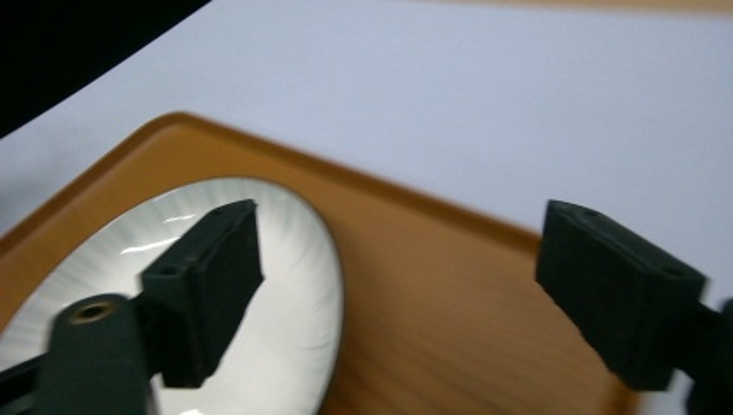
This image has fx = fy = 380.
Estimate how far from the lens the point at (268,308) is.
193 mm, roughly.

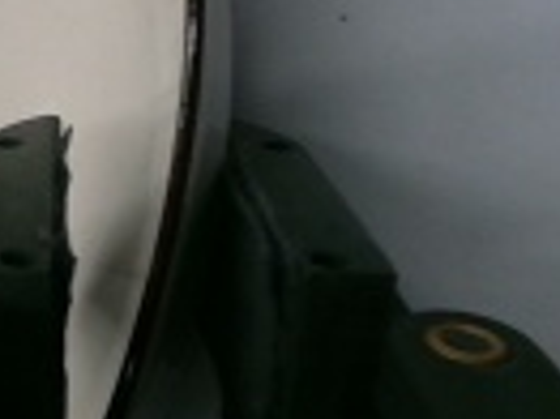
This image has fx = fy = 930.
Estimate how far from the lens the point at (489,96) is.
107 mm, roughly.

